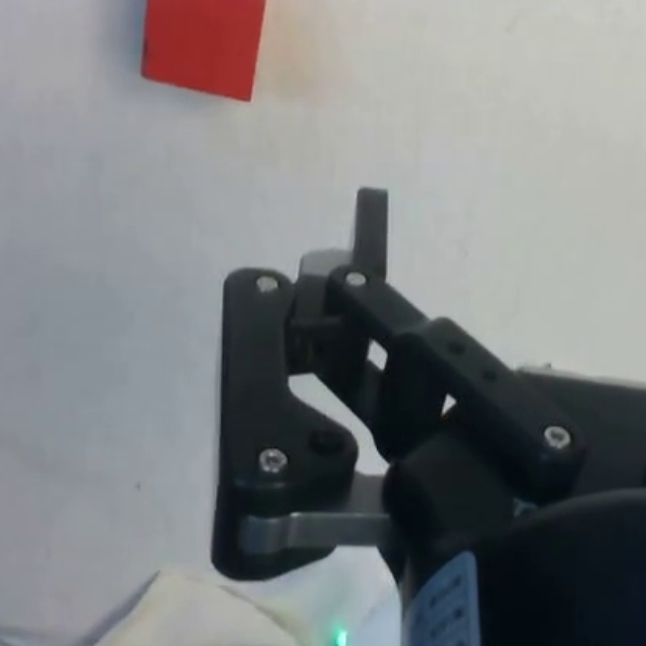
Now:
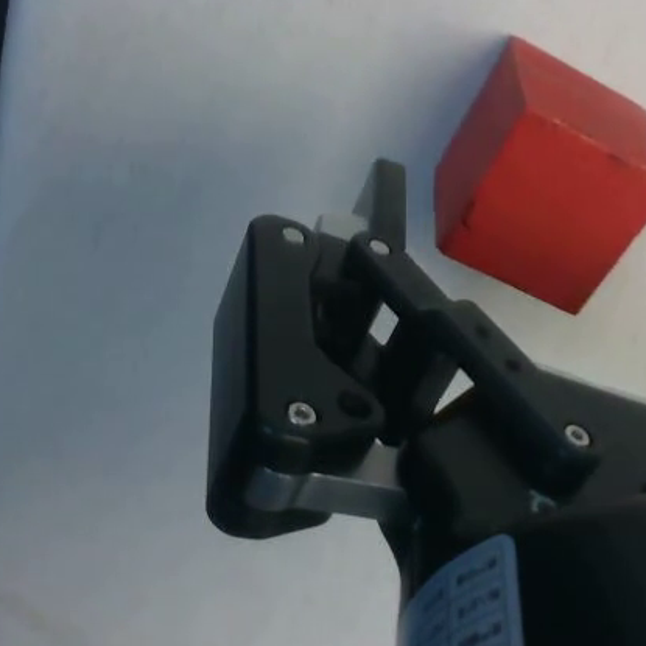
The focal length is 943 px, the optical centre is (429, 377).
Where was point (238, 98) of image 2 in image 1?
[5, 21]
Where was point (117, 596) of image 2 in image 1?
[63, 428]
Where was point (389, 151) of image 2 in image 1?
[113, 32]
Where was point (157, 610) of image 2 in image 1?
[96, 434]
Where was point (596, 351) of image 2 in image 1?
[313, 145]
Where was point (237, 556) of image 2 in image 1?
[134, 373]
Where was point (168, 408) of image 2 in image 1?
[42, 262]
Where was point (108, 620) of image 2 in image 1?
[64, 450]
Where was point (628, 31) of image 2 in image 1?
out of view
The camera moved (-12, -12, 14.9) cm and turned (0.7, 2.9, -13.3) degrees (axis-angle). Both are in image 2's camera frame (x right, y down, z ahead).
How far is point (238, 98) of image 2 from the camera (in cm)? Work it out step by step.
Match in image 1: (5, 21)
Lens distortion: small
With the camera's turn undone = (5, 21) rotated by (-0.7, -2.9, 13.3) degrees = (44, -68)
Shift in x = 44 − 238 = -194 px
Pixels from centre = 44 − 429 = -385 px
Depth = (focal length × move right − pixels from centre × move ahead) ÷ shift = (943 × (-12) − (-385) × 14.9) ÷ (-194) = (-11316 − (-5736.5)) ÷ (-194) = -5579.5 ÷ (-194) = 28.8 cm
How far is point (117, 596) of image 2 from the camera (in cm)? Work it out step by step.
Match in image 1: (63, 428)
Lens distortion: small
With the camera's turn undone = (63, 428) rotated by (-0.7, -2.9, 13.3) degrees = (4, 348)
Shift in y = 348 − 596 = -248 px
Pixels from centre = 348 − 377 = -29 px
Depth = (focal length × move down − pixels from centre × move ahead) ÷ shift = (943 × (-12) − (-29) × 14.9) ÷ (-248) = (-11316 − (-432.1)) ÷ (-248) = -10883.9 ÷ (-248) = 43.9 cm
